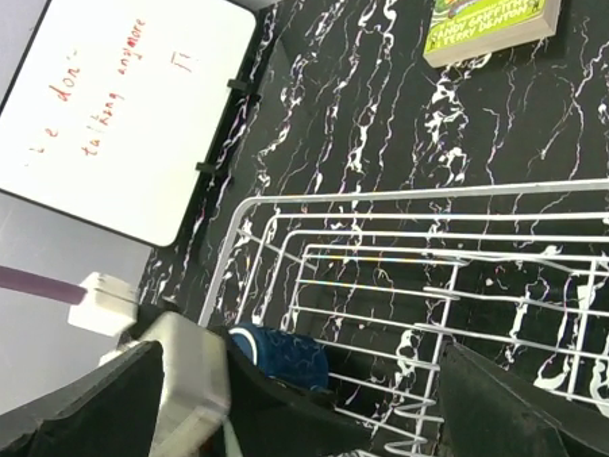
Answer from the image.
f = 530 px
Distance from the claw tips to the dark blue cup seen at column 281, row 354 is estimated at 34 centimetres.
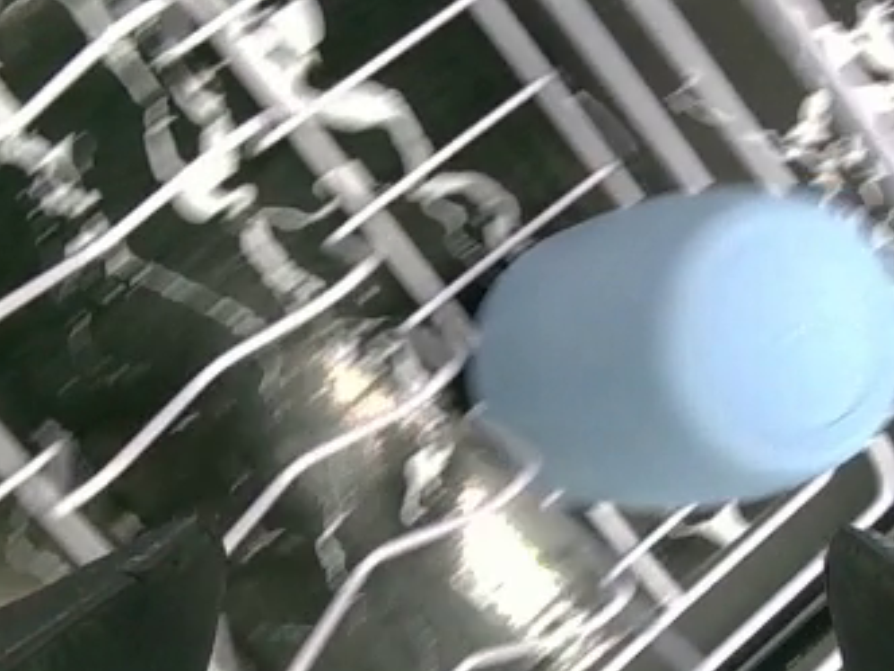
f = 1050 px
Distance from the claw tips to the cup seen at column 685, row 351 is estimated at 5 centimetres.
